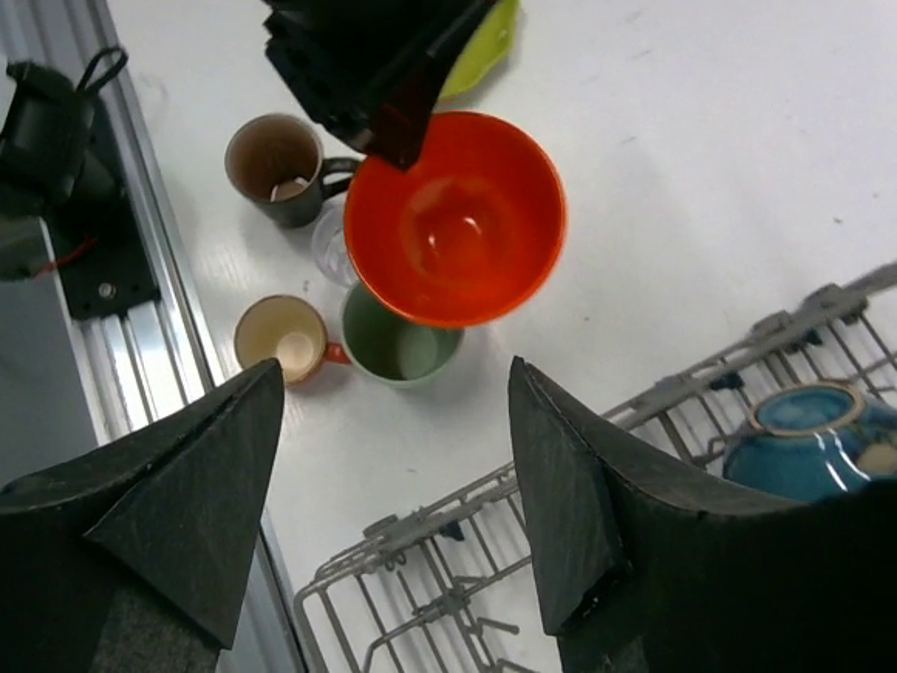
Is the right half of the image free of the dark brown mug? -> yes
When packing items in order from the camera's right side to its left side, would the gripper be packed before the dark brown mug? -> yes
